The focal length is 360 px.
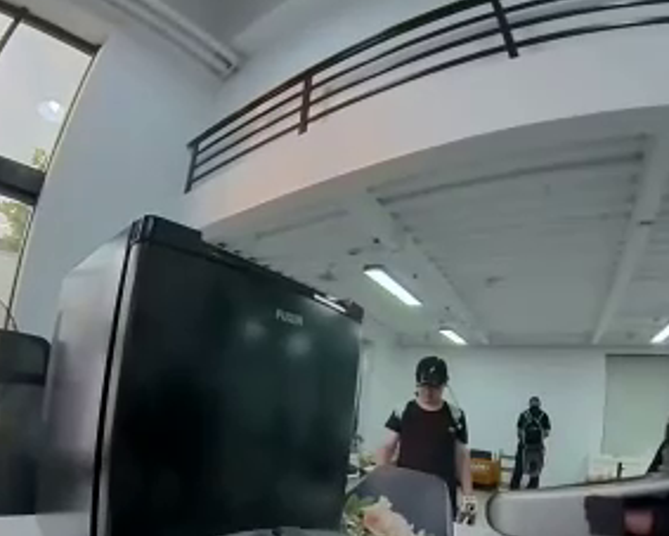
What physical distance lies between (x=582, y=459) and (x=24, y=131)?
8727 mm

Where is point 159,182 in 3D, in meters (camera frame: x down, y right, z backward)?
(-0.969, -1.801, -3.557)

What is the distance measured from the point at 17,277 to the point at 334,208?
2.795 m

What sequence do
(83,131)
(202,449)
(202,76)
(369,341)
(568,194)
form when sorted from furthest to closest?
(369,341) → (202,76) → (83,131) → (568,194) → (202,449)

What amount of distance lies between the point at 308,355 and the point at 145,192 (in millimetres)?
3588

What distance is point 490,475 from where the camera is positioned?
17.267ft

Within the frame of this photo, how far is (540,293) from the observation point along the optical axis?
4.223 meters

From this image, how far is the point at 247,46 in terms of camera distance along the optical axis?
408.4 centimetres

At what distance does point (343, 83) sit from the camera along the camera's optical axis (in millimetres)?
2902

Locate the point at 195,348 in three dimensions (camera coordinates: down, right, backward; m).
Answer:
(0.084, -0.151, -0.360)

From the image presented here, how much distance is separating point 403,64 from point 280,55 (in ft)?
5.890

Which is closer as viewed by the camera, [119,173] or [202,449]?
[202,449]

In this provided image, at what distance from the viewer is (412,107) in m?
2.194

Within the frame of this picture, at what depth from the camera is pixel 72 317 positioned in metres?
0.447

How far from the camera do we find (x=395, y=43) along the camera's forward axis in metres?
2.685

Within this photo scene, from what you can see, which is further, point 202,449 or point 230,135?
point 230,135

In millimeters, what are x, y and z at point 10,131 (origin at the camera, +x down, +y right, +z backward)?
(-1472, -2855, -2523)

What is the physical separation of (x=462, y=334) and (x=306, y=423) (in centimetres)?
601.7

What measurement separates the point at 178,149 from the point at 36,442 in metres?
3.632

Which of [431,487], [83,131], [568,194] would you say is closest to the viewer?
[431,487]

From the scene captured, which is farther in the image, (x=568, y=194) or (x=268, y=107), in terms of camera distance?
(x=268, y=107)

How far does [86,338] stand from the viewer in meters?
0.370

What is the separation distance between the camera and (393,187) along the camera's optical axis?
9.143ft
